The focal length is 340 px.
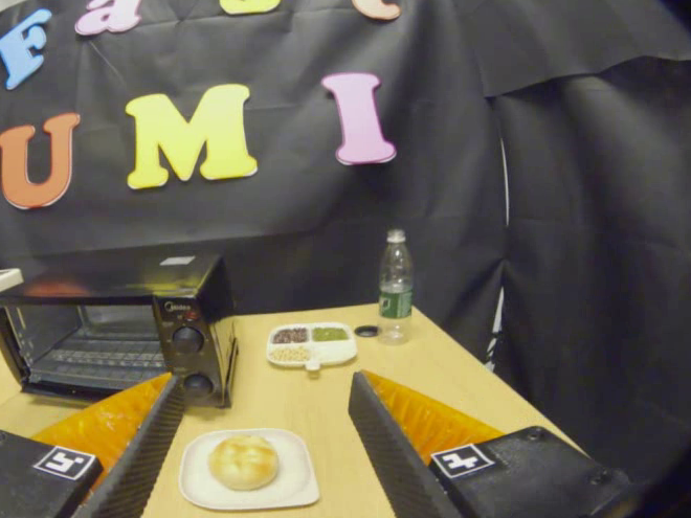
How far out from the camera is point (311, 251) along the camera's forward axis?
889 millimetres

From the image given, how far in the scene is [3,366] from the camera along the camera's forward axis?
0.38 meters

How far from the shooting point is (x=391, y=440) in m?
0.10

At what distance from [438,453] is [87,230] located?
0.97 meters

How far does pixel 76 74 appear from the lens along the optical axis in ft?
1.94

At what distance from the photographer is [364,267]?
930mm

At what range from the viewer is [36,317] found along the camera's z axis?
35.4cm

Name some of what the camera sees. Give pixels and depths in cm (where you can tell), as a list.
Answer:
- water bottle (394, 287)
- oven (113, 327): 53.3 cm
- round bun (244, 463): 26.1 cm
- white plate (292, 493): 25.8 cm

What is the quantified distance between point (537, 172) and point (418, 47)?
1.839 ft

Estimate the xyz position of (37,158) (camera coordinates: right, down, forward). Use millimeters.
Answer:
(-856, -332, 612)

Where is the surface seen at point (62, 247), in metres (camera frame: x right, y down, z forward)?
(-0.775, -0.030, 0.689)

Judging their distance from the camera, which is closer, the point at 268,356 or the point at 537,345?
the point at 268,356

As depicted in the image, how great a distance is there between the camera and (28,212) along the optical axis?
63.4 centimetres

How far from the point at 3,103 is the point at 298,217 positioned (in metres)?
1.07

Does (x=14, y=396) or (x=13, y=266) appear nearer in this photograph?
(x=14, y=396)

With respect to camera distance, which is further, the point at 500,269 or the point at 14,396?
the point at 500,269

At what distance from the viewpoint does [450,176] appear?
94.7 cm

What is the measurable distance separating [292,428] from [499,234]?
888 mm
